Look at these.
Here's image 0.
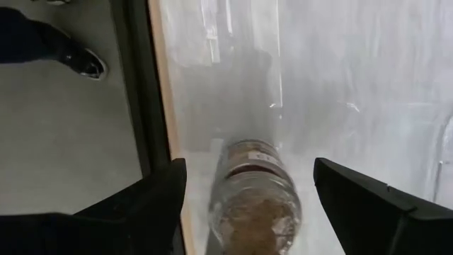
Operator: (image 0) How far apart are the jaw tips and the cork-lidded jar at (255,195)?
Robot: 20mm
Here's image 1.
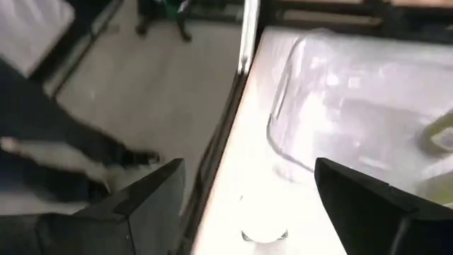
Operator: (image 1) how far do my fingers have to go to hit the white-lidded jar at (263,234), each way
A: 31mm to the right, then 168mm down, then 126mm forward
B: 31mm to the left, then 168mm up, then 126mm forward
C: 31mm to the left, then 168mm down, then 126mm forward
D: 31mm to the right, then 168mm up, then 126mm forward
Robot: A
